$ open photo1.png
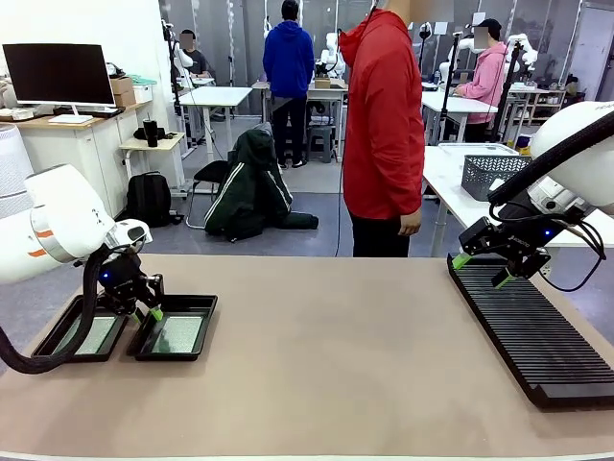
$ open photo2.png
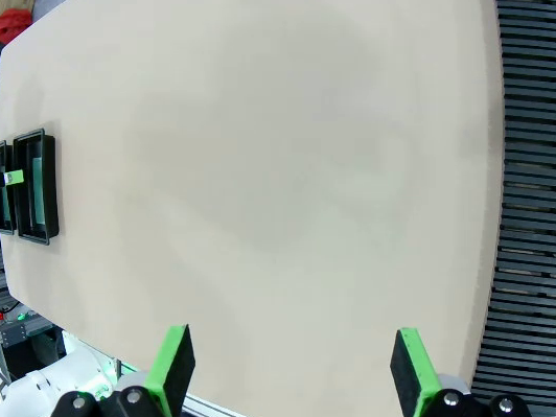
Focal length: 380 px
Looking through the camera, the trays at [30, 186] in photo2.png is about 59.6 cm away.
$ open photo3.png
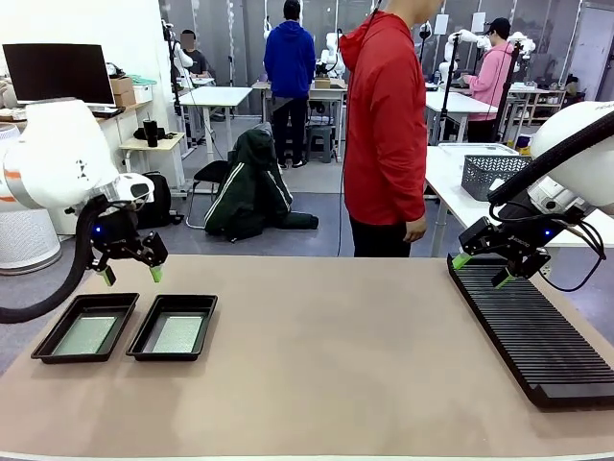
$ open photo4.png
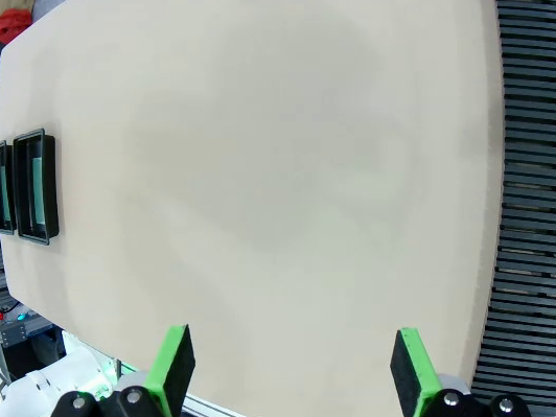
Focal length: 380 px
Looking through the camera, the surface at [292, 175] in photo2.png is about 34.0 cm away.
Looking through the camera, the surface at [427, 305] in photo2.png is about 29.2 cm away.
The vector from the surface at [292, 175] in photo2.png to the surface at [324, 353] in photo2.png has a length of 17.5 cm.
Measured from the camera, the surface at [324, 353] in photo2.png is 34.4 cm away.
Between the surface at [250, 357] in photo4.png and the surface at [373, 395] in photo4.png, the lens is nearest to the surface at [373, 395] in photo4.png.
